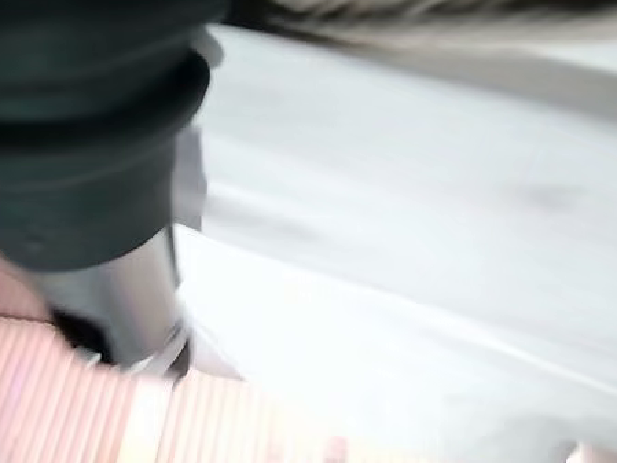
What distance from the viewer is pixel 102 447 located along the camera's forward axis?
1507 mm

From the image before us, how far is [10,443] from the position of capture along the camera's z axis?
145.0 cm

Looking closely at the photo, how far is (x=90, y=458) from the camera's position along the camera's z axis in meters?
1.487

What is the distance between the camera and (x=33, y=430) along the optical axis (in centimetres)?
147.9

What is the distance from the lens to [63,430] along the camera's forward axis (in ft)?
4.920
